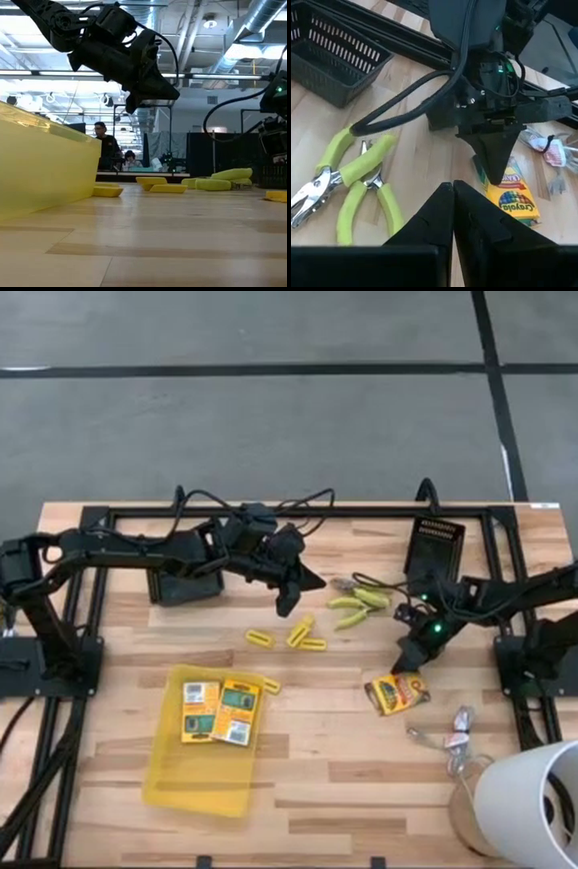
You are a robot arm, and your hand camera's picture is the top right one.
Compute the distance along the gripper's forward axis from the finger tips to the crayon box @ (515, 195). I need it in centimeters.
It's 20.7 centimeters.
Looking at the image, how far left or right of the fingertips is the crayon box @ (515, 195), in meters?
Around 0.103 meters to the right.
